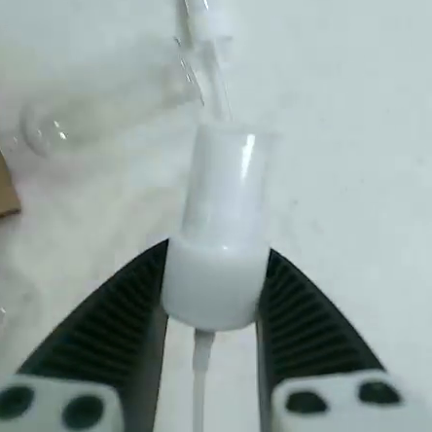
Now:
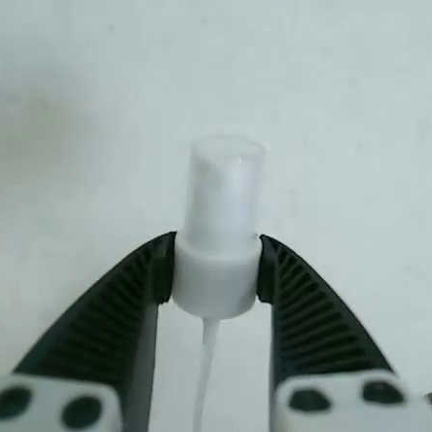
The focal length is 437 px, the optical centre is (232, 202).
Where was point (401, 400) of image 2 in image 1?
on the gripper
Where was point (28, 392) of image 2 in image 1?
on the gripper
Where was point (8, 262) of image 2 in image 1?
hidden
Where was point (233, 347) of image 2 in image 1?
out of view
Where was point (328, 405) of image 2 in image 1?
on the gripper
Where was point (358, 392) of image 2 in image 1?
on the gripper
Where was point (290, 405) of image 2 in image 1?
on the gripper
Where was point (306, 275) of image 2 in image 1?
on the gripper
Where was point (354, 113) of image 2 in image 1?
out of view
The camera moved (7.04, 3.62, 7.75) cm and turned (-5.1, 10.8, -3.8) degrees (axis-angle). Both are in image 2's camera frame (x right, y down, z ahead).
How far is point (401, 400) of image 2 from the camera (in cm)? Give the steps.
Same point in image 1: it moves with the camera, so can't triangulate
Depth by eye ≈ 7.5 cm
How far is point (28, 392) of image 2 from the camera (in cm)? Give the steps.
Same point in image 1: it moves with the camera, so can't triangulate
Depth by eye ≈ 7.5 cm
